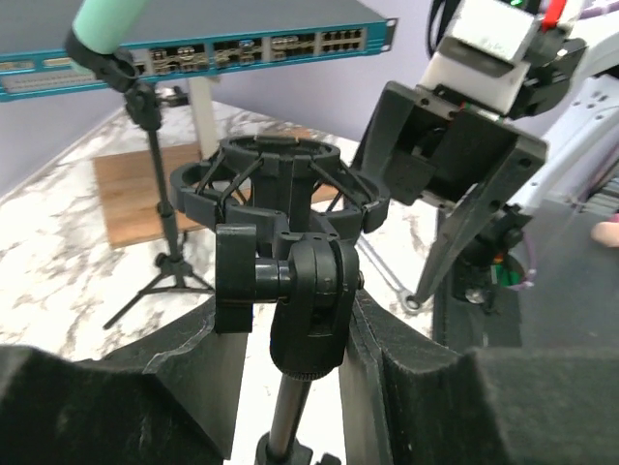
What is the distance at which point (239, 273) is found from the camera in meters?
0.09

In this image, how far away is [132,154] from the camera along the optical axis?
0.71 metres

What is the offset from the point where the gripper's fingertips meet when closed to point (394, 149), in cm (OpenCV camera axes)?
(6.5, -8.1, 12.0)

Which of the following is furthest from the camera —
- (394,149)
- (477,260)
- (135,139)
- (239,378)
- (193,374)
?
(135,139)

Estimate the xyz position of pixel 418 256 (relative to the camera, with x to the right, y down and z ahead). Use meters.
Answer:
(0.188, 0.034, 0.672)

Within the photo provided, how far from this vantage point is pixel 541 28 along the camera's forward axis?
19.4cm

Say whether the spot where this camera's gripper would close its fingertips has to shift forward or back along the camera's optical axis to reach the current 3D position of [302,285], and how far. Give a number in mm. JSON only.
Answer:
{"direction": "back", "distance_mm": 52}

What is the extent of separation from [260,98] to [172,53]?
514 millimetres

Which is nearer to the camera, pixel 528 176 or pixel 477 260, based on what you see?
pixel 528 176

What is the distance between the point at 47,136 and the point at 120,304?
38.0 centimetres

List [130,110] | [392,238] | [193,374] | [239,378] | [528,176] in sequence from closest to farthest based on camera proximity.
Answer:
[193,374] < [239,378] < [528,176] < [130,110] < [392,238]

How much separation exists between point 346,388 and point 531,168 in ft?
0.64

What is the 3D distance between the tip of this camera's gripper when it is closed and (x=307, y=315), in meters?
0.05

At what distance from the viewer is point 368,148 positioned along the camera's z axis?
0.26 m

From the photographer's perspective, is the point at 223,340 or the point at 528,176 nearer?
the point at 223,340

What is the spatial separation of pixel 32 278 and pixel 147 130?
13.27 inches

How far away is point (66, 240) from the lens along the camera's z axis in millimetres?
574

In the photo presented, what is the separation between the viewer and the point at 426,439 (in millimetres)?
50

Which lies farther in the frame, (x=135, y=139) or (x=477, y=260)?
(x=135, y=139)

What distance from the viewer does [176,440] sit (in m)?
0.07

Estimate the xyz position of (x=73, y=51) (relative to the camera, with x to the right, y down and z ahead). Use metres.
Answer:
(-0.188, -0.146, 0.295)

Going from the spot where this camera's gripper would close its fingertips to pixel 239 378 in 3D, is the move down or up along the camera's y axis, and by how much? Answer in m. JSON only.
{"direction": "down", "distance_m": 0.028}

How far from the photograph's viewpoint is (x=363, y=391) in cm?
8.1

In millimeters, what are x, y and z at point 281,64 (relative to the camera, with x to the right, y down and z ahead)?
(-37, -211, 461)

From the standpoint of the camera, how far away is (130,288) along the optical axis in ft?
1.76

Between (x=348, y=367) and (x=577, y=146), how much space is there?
0.54m

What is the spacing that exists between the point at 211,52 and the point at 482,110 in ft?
1.00
